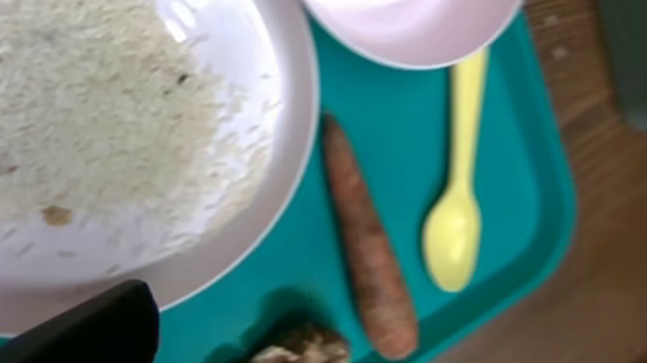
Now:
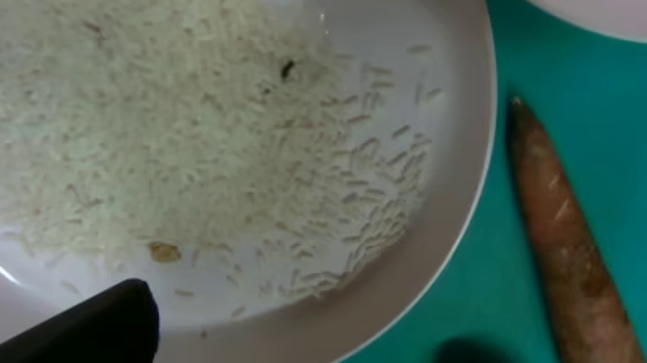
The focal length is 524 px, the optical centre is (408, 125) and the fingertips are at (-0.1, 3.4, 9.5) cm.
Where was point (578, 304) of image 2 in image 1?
[364, 241]
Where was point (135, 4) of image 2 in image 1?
[79, 24]
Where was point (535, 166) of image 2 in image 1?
[337, 150]
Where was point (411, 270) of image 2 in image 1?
[253, 223]
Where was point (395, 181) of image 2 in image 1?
[246, 163]
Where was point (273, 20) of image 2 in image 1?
[174, 47]
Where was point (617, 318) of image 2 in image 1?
[387, 251]
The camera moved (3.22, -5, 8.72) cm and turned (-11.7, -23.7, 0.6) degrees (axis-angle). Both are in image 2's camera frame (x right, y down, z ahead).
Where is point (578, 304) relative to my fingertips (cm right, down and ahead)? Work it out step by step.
Match in image 1: (364, 241)
Lens distortion: small
With the camera's turn undone = (364, 241) rotated by (11.7, 23.7, -0.6) degrees = (587, 133)
Parallax in y = 133 - 304 = -171 px
Pixels from centre = 133 - 125 = 8 px
Depth = (focal length × move down - pixels from centre × move ahead) / parallax = (524 × (-5) - 8 × 8.72) / (-171) = (-2620 - 69.76) / (-171) = -2689.76 / (-171) = 15.7 cm
Right of the camera = (x - centre x) × depth / focal length = (578 - 408) × 15.7 / 524 = 5.1 cm
Down from the camera = (y - centre y) × depth / focal length = (304 - 125) × 15.7 / 524 = 5.4 cm
From the fingertips = (right, down, depth) - fingertips = (5.1, 5.4, 15.7) - (-0.1, 3.4, 9.5) = (5.2, 2.0, 6.2) cm
Between the fingers? no
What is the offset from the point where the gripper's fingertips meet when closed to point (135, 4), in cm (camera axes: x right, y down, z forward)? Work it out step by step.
Match in image 1: (79, 24)
Lens distortion: small
With the camera's turn undone = (79, 24) rotated by (11.7, 23.7, -0.6) degrees = (320, -68)
Parallax in x = 320 - 135 = 185 px
Pixels from centre = 320 - 408 = -88 px
Depth = (focal length × move right - pixels from centre × move ahead) / parallax = (524 × 3.22 - (-88) × 8.72) / 185 = (1687.28 - (-767.36)) / 185 = 2454.64 / 185 = 13.3 cm
Right of the camera = (x - centre x) × depth / focal length = (135 - 408) × 13.3 / 524 = -6.9 cm
Down from the camera = (y - centre y) × depth / focal length = (4 - 125) × 13.3 / 524 = -3.1 cm
From the fingertips = (right, down, depth) - fingertips = (-6.9, -3.1, 13.3) - (-0.1, 3.4, 9.5) = (-6.8, -6.5, 3.8) cm
Between the fingers? no
